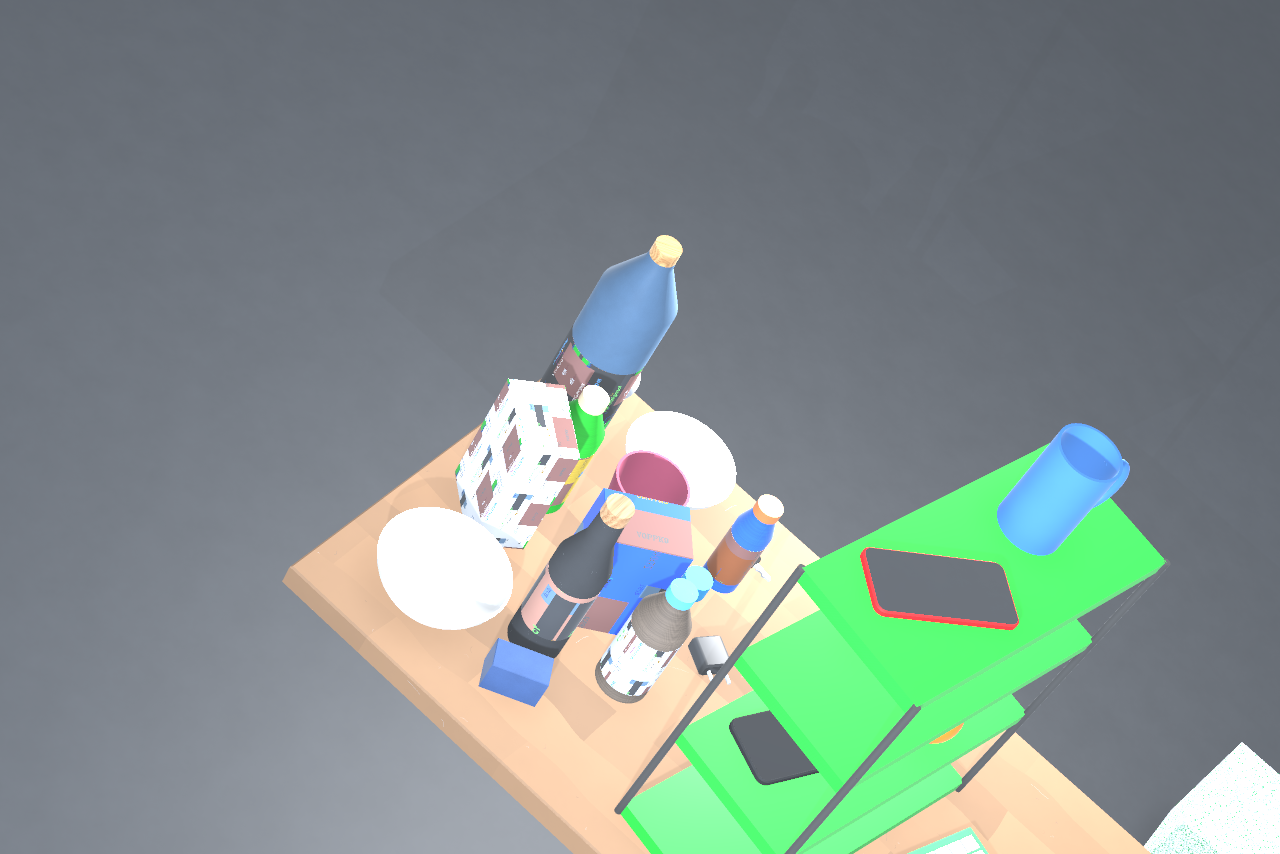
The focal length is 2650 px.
Say which is more distant from the camera: the bowl at column 687, row 453 or point column 840, row 828.

The bowl at column 687, row 453, it's more distant.

In terms of depth, which comes first from the camera: the bottle at column 570, row 581 or point column 53, row 430?

The bottle at column 570, row 581, it seems.

How far away does point column 469, row 42 sit from the point where this was shot (meters)? Roughly is fine.

Estimated at 4.5 meters.

